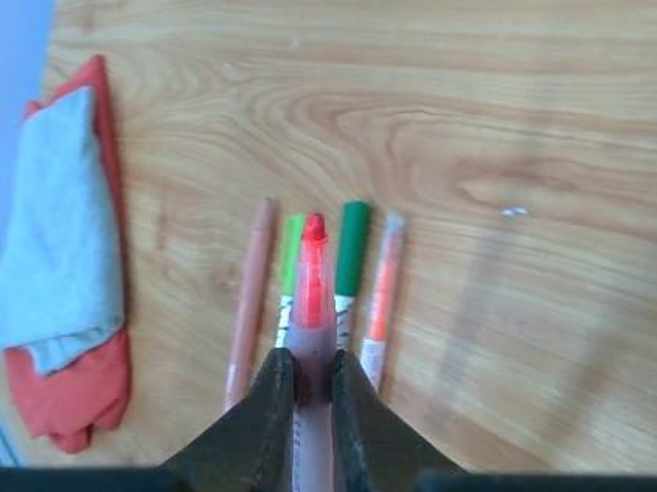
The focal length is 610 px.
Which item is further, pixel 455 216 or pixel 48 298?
pixel 48 298

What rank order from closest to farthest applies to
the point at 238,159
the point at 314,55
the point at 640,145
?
the point at 640,145
the point at 314,55
the point at 238,159

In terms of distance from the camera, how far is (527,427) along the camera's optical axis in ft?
0.68

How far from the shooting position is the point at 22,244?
488 mm

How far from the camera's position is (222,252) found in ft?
1.17

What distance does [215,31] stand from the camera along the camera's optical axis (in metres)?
0.39

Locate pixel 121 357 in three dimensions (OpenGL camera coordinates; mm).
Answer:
(-149, -80, -428)

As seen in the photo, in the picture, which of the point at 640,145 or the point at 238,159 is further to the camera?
the point at 238,159

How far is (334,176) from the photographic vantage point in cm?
29.4

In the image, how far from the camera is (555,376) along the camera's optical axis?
0.20 m

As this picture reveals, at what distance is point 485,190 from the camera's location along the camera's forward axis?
23.2cm

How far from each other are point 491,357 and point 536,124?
0.09 m

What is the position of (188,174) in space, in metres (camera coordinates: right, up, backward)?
(-0.091, 0.046, -0.395)

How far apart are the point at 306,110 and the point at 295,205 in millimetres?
49

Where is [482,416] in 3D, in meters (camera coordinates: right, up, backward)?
(0.057, -0.064, -0.221)

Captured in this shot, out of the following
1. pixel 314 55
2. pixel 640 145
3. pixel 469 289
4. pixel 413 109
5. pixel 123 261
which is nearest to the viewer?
pixel 640 145

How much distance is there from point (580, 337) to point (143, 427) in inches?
12.35

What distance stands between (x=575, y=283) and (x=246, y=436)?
149 mm

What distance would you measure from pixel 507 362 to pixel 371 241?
0.08m

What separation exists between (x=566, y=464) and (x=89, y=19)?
1.768 ft

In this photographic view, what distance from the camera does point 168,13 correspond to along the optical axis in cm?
43.9

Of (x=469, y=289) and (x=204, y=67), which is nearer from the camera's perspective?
(x=469, y=289)

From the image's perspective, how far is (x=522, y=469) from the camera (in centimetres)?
20.7
